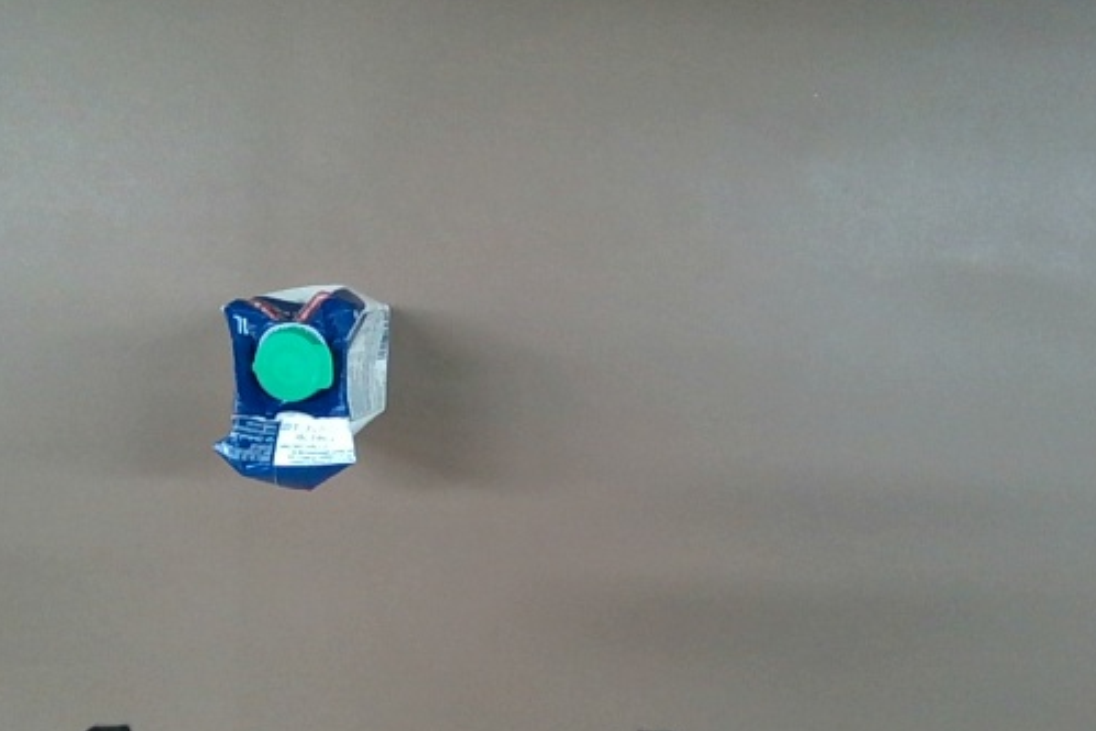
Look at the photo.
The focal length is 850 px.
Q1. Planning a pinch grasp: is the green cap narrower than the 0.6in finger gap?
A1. No

